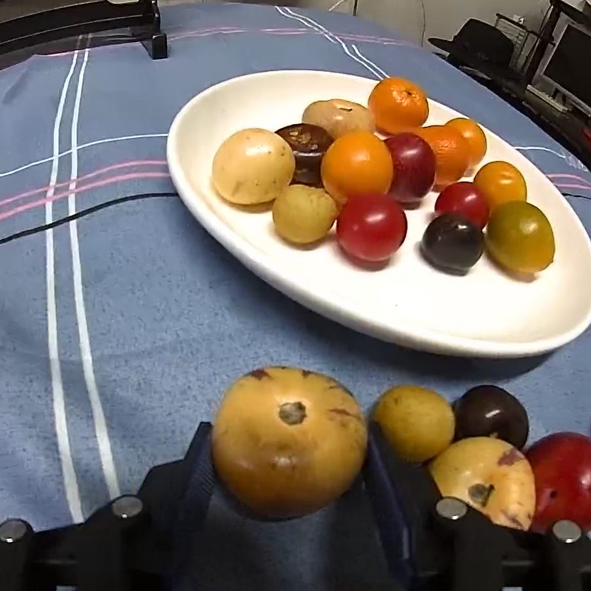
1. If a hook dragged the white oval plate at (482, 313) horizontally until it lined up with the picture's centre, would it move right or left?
left
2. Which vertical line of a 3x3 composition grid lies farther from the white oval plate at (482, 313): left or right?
left
